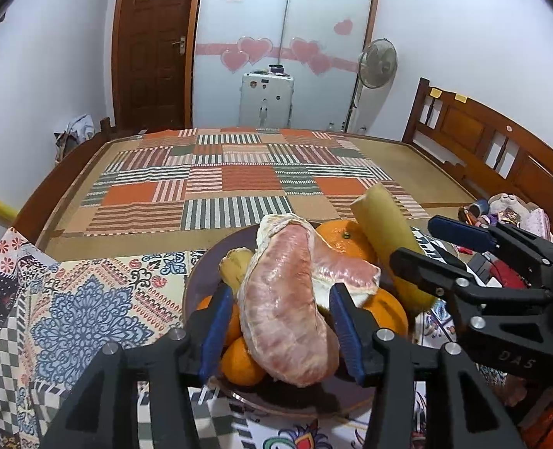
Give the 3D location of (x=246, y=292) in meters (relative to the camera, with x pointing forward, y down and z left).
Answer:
(0.127, 0.038, 0.017)

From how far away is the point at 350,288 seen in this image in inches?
5.27

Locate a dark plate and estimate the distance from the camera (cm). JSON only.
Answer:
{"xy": [205, 273], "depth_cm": 19.5}

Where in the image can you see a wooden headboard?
(487, 142)

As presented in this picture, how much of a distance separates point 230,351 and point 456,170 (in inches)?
59.23

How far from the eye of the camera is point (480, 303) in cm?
7.5

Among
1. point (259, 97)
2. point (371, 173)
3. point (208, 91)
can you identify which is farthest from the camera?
point (208, 91)

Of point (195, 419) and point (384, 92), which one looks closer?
point (195, 419)

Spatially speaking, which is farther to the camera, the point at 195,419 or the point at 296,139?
the point at 296,139

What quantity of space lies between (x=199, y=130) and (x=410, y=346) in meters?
1.218

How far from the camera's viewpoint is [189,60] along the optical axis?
141.8cm

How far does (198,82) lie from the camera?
5.266 feet

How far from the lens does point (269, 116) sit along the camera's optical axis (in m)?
1.574

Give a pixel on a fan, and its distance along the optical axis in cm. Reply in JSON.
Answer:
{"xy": [377, 65], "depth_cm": 130.4}

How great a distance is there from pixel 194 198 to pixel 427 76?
1.654 m

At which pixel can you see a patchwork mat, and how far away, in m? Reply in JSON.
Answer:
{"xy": [236, 181], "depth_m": 0.730}

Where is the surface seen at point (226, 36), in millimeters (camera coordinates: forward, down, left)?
(1408, -1484, 408)

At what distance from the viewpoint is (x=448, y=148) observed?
1115 mm

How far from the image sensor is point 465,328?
2.63 inches

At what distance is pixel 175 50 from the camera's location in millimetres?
1743

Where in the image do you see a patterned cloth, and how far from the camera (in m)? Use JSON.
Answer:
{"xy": [89, 320], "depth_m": 0.157}

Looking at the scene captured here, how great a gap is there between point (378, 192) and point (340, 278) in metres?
0.072
